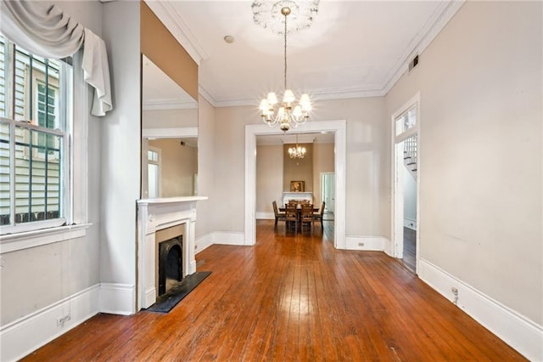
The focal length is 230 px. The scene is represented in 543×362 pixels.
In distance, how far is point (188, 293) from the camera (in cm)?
275

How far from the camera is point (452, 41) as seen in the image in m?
2.57

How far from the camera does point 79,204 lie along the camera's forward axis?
85.4 inches

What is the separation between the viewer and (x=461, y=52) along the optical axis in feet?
7.95

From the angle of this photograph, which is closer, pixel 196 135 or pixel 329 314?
pixel 329 314

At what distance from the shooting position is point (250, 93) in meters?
4.88

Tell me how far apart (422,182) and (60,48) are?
4.24m

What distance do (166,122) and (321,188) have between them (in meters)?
8.23

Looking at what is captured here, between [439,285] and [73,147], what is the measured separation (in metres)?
4.25

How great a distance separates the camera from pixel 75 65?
85.0 inches

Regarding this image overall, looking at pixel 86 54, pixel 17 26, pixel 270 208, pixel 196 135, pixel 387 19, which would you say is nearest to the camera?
pixel 17 26

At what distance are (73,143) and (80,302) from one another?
1.49 m

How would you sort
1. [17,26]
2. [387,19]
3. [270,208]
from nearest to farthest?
[17,26] < [387,19] < [270,208]

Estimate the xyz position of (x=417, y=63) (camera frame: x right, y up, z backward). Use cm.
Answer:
(214, 172, -335)

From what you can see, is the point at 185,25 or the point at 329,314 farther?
the point at 185,25

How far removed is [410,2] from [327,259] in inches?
149

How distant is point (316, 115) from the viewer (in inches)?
194

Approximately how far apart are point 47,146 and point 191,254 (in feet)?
6.77

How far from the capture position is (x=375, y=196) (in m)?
4.75

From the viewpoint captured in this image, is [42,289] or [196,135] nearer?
[42,289]

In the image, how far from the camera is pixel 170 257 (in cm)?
305

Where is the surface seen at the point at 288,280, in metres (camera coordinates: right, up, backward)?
(0.24, -1.38, -3.16)

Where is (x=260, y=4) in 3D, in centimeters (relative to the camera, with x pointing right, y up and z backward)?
(-12, 190, -247)
